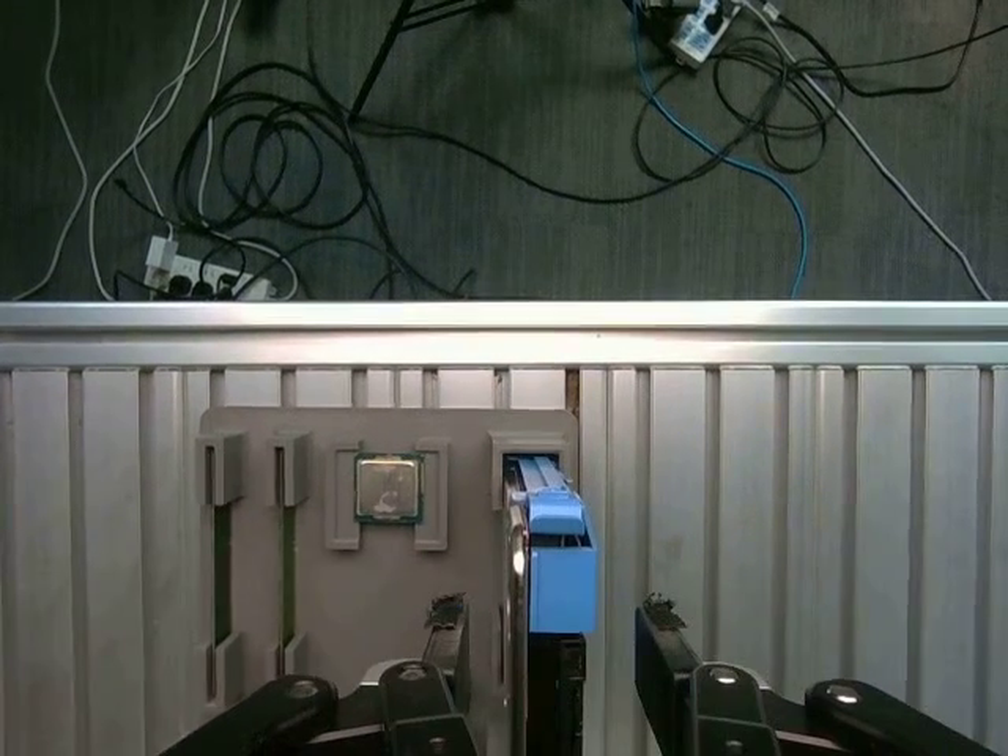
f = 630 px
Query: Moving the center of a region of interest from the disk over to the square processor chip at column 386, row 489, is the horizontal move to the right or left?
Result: Left
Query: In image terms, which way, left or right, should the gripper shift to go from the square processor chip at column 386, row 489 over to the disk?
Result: Right
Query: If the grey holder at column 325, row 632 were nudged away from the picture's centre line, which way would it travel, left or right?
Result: Left
